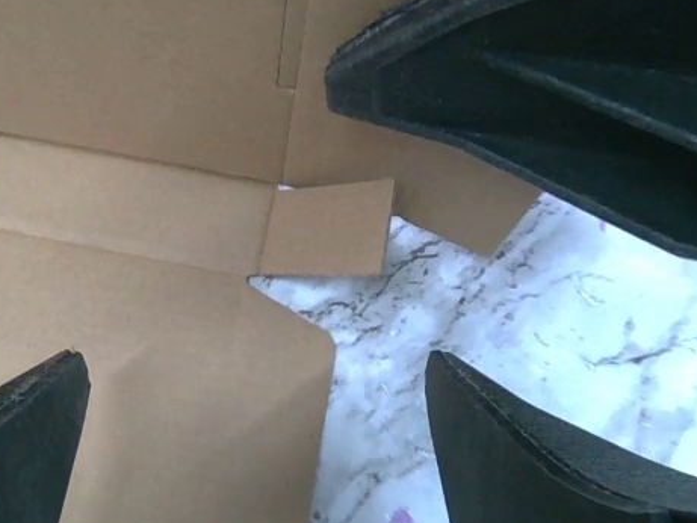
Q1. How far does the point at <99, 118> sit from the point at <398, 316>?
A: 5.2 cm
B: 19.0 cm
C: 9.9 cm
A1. C

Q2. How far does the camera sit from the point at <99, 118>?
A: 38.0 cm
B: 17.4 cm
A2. B

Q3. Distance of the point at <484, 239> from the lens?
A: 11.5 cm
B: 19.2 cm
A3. B

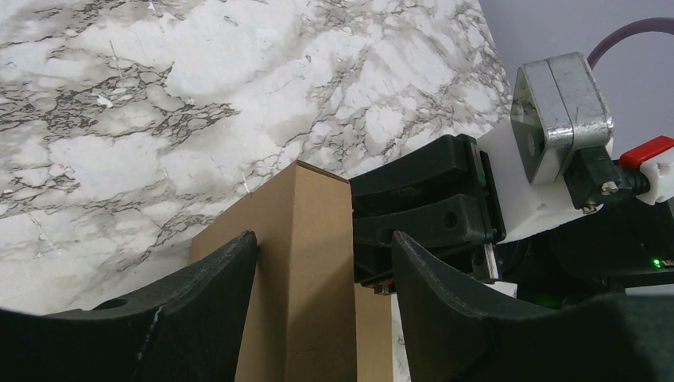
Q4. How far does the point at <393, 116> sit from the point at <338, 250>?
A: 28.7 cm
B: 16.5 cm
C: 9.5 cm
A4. A

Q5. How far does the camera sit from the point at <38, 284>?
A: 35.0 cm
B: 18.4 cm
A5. B

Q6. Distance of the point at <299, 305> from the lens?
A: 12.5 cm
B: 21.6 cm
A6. A

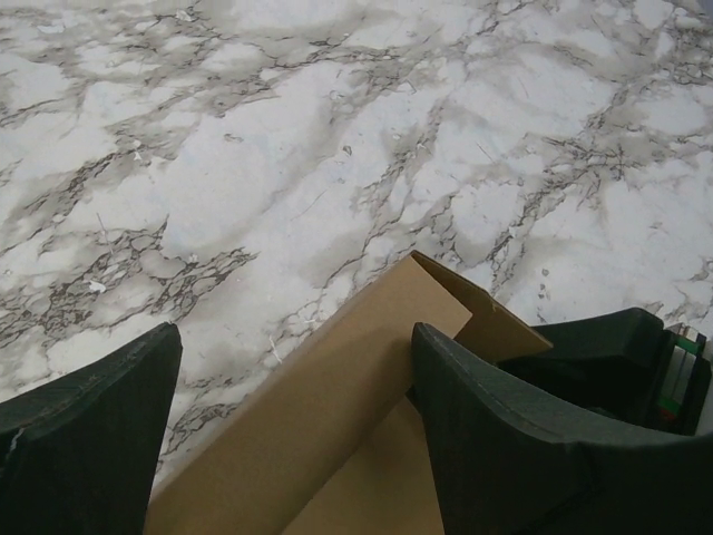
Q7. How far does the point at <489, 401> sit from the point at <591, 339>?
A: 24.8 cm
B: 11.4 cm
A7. B

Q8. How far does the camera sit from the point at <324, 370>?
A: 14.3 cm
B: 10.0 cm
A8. A

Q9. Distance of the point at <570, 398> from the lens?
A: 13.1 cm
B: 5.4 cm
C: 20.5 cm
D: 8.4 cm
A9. C

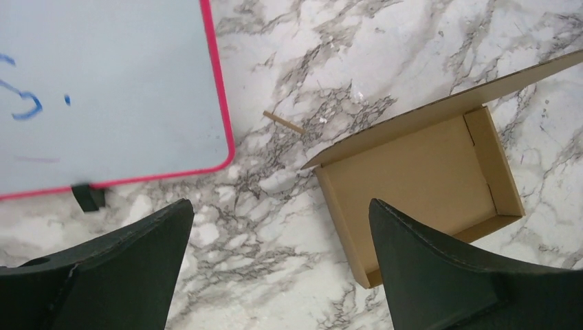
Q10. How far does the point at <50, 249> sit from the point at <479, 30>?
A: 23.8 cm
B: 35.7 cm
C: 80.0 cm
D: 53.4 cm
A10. D

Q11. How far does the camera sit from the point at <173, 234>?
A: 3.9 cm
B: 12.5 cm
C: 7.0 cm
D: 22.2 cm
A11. B

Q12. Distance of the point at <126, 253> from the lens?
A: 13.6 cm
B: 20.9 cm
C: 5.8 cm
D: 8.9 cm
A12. D

